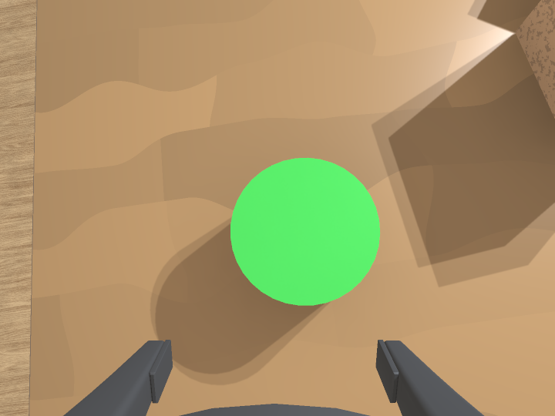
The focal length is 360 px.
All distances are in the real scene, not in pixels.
distance from point (381, 400) to point (10, 115) is roughly 124 centimeters
distance from the cylinder at (304, 231) to point (486, 215) is roughly 9 centimeters
distance from point (551, 229) to point (366, 105) is roughly 10 centimeters
distance from point (58, 259) to point (317, 91) is roughly 15 centimeters
In camera coordinates, point (381, 400) has a depth of 15 centimeters.
Out of the cylinder at (304, 231) and point (10, 115), the one further from the camera is point (10, 115).
In camera coordinates, point (366, 105) has a depth of 18 centimeters.
